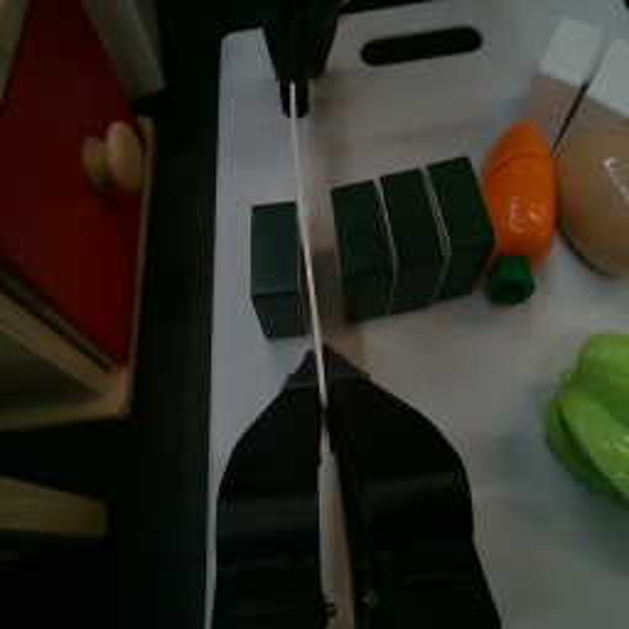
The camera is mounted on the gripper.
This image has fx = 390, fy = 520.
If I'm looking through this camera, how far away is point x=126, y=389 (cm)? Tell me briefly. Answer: Point x=126, y=389 has a depth from the camera of 19.6 cm.
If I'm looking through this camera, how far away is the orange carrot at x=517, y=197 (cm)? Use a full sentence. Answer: The orange carrot at x=517, y=197 has a depth from the camera of 18.4 cm.
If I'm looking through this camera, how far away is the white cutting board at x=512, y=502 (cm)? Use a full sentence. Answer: The white cutting board at x=512, y=502 has a depth from the camera of 17.3 cm.
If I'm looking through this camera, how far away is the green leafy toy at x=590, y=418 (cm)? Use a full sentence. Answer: The green leafy toy at x=590, y=418 has a depth from the camera of 14.9 cm.
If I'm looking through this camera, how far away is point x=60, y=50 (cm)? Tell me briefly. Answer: Point x=60, y=50 has a depth from the camera of 16.8 cm.
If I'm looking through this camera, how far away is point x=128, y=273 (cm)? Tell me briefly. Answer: Point x=128, y=273 has a depth from the camera of 20.7 cm.
